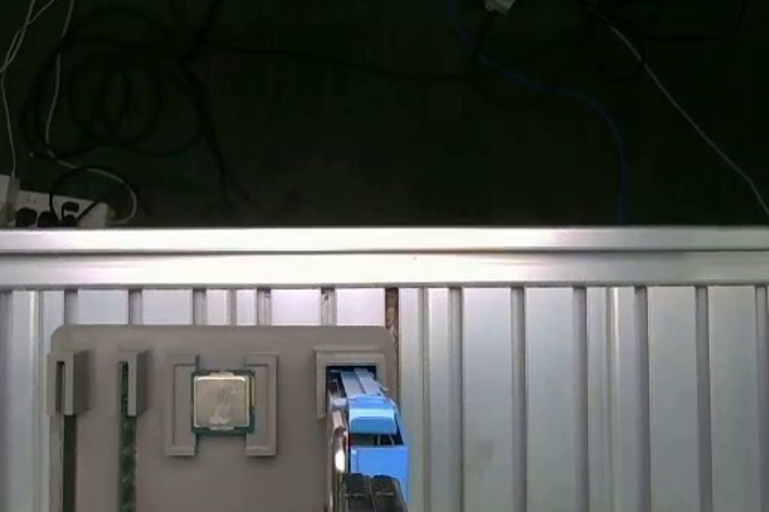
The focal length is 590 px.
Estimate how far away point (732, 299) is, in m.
0.376
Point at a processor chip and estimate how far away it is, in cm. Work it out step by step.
Pixel: (221, 391)
Edges: (223, 370), (223, 432)
Span in pixels = 432 - 370 = 62 px
Real span ≈ 3.6 cm
Distance from the camera = focal length · real span / span in pixels = 590 · 3.6 / 62 = 34.3 cm
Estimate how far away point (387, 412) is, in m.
0.210
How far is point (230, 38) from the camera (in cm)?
120.9
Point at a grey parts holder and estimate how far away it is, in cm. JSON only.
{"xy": [151, 488], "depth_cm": 35.3}
